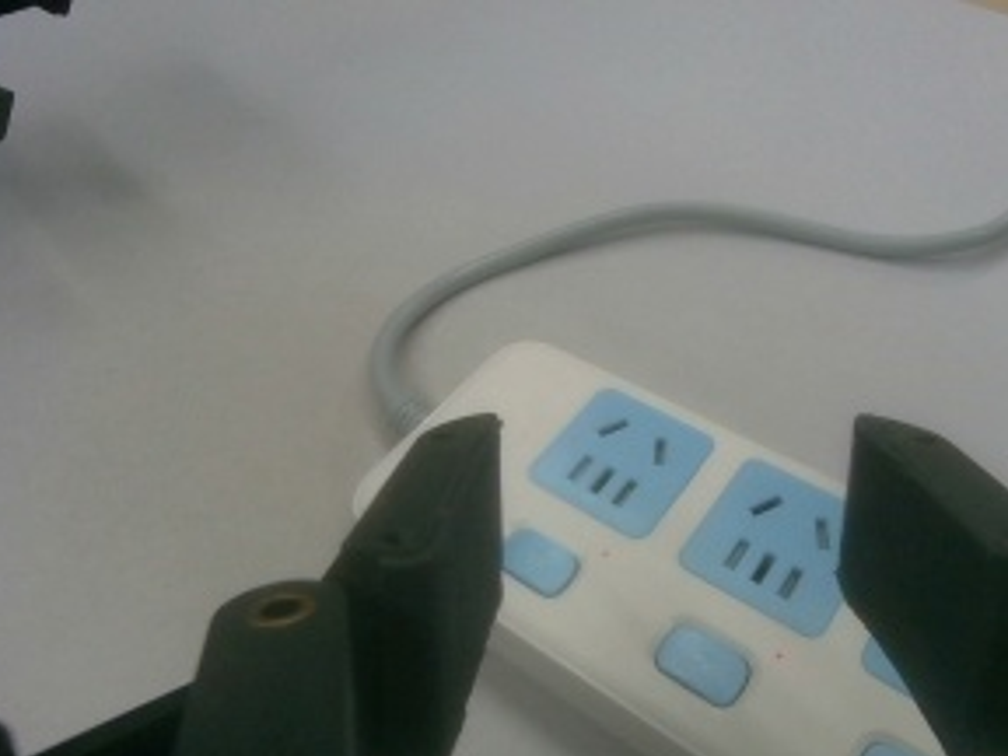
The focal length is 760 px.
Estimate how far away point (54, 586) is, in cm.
19.9
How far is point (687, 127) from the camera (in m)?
0.318
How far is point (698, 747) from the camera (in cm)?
13.9
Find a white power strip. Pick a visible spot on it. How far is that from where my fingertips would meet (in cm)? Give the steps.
Where the fingertips would meet: pixel (667, 478), depth ~ 11.2 cm
White power strip: pixel (677, 621), depth ~ 15.3 cm
Ahead = object depth - fingertip depth = 15.3 - 11.2 = 4.1 cm
Right of the fingertips ~ 0.5 cm
Down from the fingertips ~ 3.2 cm
Distance = sqrt(ahead**2 + right**2 + down**2) = sqrt(4.1**2 + 0.5**2 + 3.2**2) = 5.2 cm
